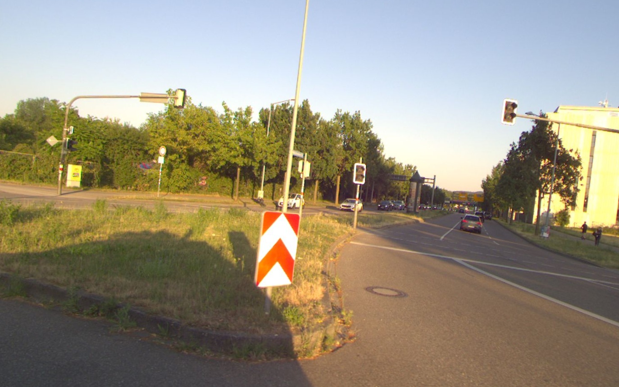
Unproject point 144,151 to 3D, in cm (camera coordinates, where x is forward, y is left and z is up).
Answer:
(4150, 1471, 361)

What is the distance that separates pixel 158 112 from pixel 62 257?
3509cm

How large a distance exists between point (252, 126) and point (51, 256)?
33.3 metres

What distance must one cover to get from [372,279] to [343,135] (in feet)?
185

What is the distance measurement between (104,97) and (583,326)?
2499 centimetres

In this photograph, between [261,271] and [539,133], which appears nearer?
[261,271]

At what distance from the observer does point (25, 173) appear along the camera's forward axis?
1292 inches

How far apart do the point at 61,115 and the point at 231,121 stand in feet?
40.9

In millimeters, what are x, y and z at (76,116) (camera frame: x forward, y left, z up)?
(35352, 17415, 5546)

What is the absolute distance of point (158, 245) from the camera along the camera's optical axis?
26.7 feet

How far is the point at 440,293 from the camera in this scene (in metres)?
8.11

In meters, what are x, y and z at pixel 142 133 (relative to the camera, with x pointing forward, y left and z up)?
(36.64, 13.10, 4.57)

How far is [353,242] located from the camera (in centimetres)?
1638

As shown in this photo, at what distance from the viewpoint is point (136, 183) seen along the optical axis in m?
37.9

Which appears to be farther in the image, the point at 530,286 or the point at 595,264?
the point at 595,264

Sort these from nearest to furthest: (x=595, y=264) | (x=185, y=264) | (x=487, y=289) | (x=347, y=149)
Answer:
(x=185, y=264)
(x=487, y=289)
(x=595, y=264)
(x=347, y=149)

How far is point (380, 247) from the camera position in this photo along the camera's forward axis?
1571cm

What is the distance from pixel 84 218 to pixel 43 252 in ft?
15.1

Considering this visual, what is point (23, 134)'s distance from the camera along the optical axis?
259ft

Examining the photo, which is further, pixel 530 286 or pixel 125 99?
pixel 125 99

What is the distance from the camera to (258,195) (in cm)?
5324

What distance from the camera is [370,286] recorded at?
8.03 metres

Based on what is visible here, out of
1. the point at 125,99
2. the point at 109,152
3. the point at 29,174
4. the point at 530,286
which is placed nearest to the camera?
the point at 530,286
